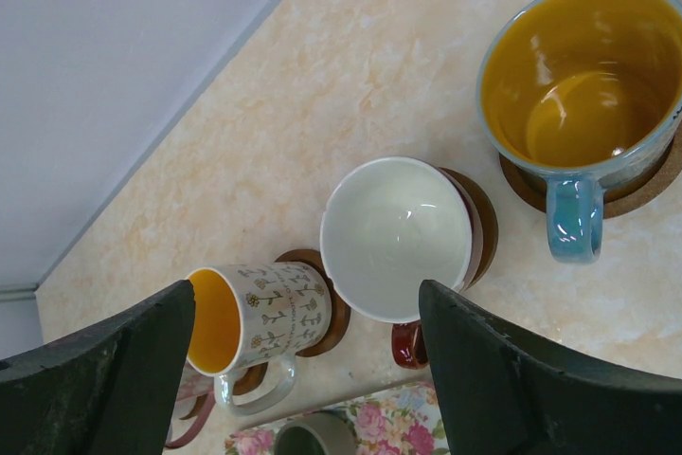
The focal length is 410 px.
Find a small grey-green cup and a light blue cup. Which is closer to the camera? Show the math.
Small grey-green cup: at (315, 435), depth ≈ 37.0 cm
Light blue cup: at (564, 35), depth ≈ 21.8 cm
Comparison: 21.8 < 37.0
Answer: light blue cup
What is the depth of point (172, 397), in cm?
12.2
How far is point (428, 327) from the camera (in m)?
0.137
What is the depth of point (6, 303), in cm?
87.7
